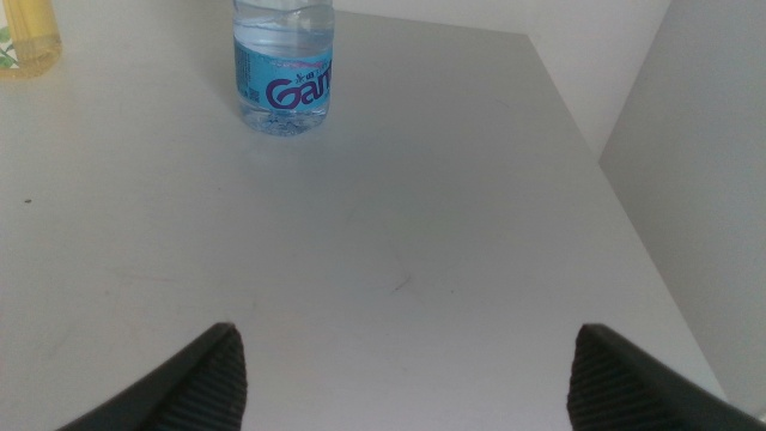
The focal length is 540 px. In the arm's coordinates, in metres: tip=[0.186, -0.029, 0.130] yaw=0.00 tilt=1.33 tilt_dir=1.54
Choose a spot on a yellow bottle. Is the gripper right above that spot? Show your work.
Yellow bottle: pixel (30, 41)
Spot straight below the gripper: below the image
Gap right in the image ≈ -0.266 m
Gap up in the image ≈ 0.321 m
Image right, in the arm's axes = (cos(yaw), sin(yaw)) = (cos(0.00), sin(0.00)) = (1.000, 0.000)
Image up, in the arm's axes = (-sin(yaw), cos(yaw)) = (0.000, 1.000)
Move = gap right × image right + gap up × image up = -0.266 × (1.000, 0.000) + 0.321 × (0.000, 1.000) = (-0.266, 0.321) m
Goal = tip + move = (0.186, -0.029) + (-0.266, 0.321) = (-0.080, 0.292) m
Length of the move = √((-0.266)² + 0.321²) = 0.417 m
Lined up (within 0.02 m)? 0.417 ≥ 0.02, so no
